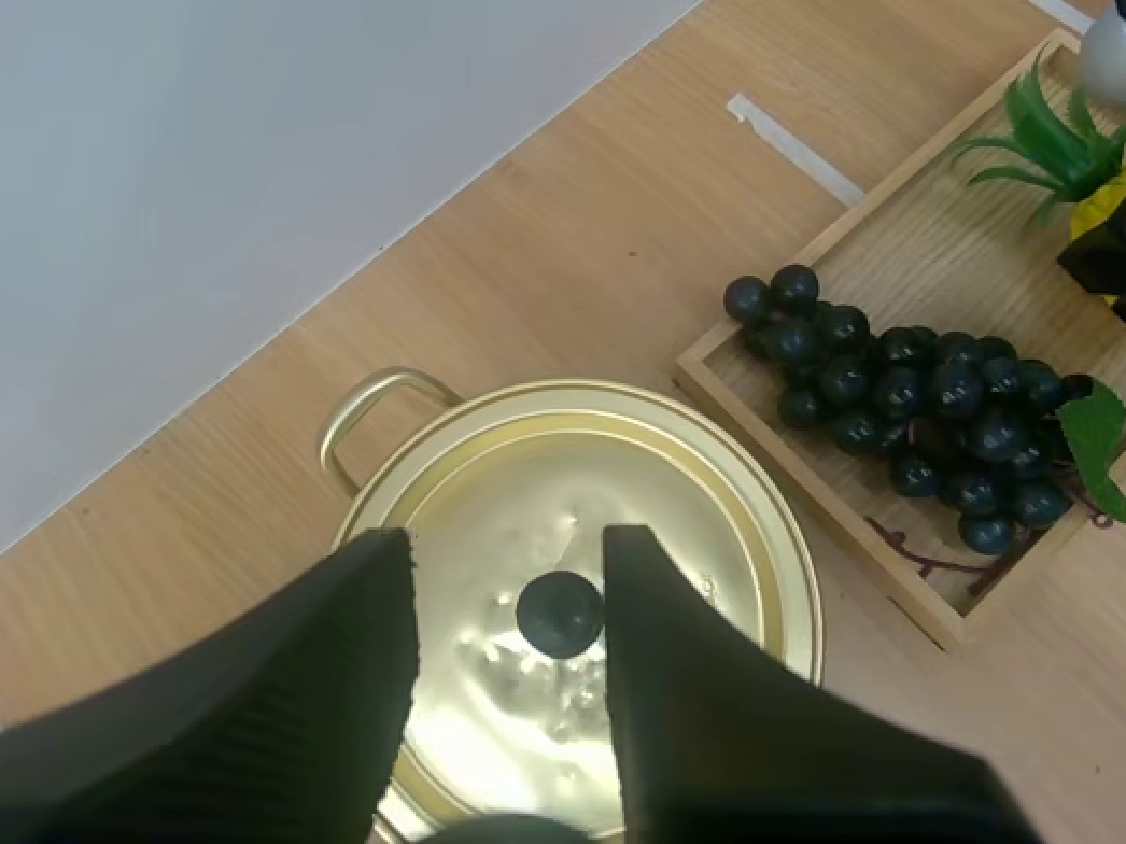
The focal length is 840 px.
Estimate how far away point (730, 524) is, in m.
0.295
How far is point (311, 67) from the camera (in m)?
0.310
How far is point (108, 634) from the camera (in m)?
0.362
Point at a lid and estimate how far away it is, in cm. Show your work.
Pixel: (504, 494)
Edges: (553, 382), (615, 832)
Size in the image = sqrt((615 - 553)^2 + (832 - 382)^2) = 454 px
Physical size: about 15.0 cm
Depth = focal length * physical size / size in the image = 840 * 15.0 / 454 = 27.8 cm
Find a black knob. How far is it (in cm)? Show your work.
Pixel: (560, 603)
Edges: (530, 582), (591, 643)
Size in the image = sqrt((591 - 530)^2 + (643 - 582)^2) = 86 px
Physical size: about 2.6 cm
Depth = focal length * physical size / size in the image = 840 * 2.6 / 86 = 25.4 cm
